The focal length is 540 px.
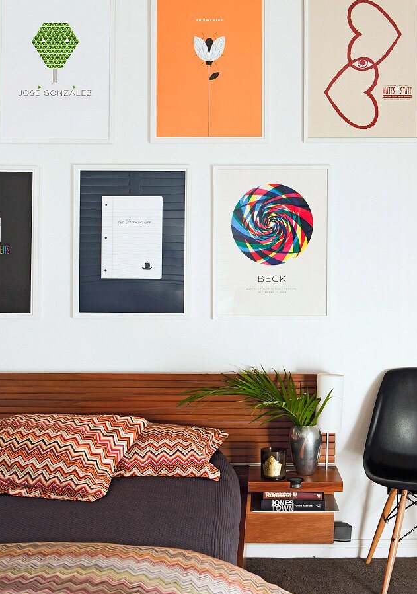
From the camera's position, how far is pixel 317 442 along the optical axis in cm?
240

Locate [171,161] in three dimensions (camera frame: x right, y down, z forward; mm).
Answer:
(-183, -673, 2665)

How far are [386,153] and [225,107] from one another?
2.73ft

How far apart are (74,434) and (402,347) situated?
1.60m

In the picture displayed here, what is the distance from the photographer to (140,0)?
2.63 meters

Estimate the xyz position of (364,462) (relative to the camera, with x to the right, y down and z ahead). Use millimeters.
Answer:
(720, 762, 2477)

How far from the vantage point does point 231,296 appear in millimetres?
2647

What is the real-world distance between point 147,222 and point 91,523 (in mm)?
1417

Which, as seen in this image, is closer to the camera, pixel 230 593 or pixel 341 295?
pixel 230 593

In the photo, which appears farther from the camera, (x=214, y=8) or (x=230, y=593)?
(x=214, y=8)

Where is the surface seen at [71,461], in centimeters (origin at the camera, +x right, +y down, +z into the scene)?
(-53, 63, 208)

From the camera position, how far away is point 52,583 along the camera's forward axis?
1224mm

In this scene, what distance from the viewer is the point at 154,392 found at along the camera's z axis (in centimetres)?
262

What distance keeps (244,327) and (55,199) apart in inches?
44.7

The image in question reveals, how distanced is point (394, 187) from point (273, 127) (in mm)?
667

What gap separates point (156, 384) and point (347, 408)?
0.96m

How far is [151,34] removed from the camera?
2.63 metres

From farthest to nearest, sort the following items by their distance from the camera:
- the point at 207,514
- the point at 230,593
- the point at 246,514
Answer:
the point at 246,514
the point at 207,514
the point at 230,593

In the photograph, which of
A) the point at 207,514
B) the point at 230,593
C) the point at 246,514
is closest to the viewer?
the point at 230,593

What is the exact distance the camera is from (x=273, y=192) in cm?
263

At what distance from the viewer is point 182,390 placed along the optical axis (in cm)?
262

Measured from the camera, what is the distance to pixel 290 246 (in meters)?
2.63

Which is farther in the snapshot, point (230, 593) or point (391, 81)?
point (391, 81)
